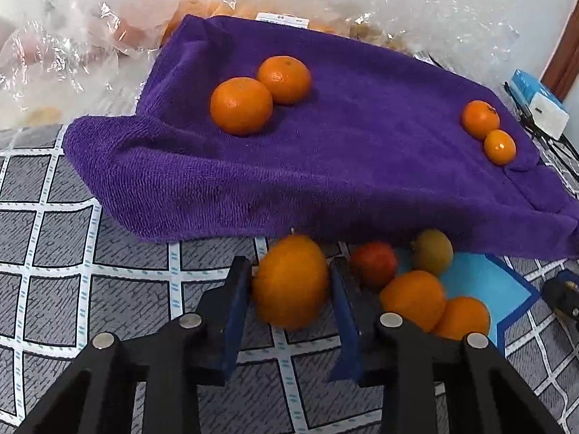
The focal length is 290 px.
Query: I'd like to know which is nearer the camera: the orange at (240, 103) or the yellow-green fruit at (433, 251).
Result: the yellow-green fruit
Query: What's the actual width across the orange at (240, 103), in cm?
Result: 3.9 cm
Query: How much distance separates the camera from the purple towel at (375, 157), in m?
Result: 0.195 m
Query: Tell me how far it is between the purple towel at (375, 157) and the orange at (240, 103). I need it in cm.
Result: 9.6 cm
